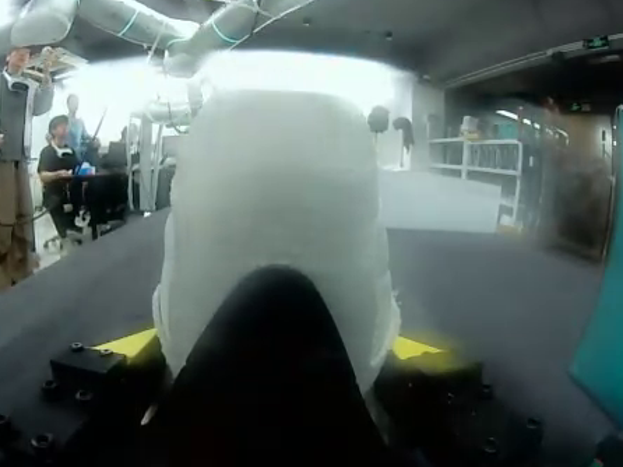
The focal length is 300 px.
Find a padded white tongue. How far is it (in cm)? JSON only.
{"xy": [275, 179], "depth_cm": 7.4}
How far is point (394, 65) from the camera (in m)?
4.487
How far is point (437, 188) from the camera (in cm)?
45.3
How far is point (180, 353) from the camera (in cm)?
8.0
